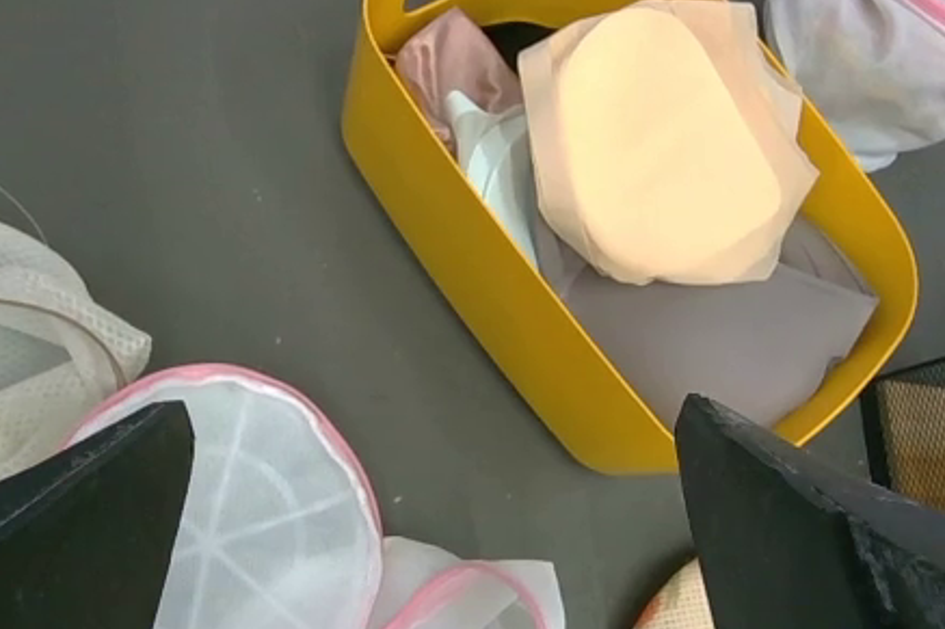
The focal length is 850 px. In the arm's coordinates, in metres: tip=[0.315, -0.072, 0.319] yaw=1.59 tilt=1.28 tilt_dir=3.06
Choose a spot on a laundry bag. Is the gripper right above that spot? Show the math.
Laundry bag: at (271, 582)
Where the gripper would land: (257, 573)
Error right in the image ≈ 0.007 m
Error up in the image ≈ -0.004 m
Image right, in the arm's axes = (cos(yaw), sin(yaw)) = (cos(1.59), sin(1.59)) = (-0.019, 1.000)
Image up, in the arm's axes = (-sin(yaw), cos(yaw)) = (-1.000, -0.019)
Move = error right · image right + error up · image up = 0.007 · (-0.019, 1.000) + (-0.004) · (-1.000, -0.019) = (0.004, 0.007) m
Goal = tip + move = (0.315, -0.072) + (0.004, 0.007) = (0.319, -0.065) m
Length of the move = √(0.004² + 0.007²) = 0.008 m
Lined up (within 0.02 m)? 0.008 < 0.02, so yes
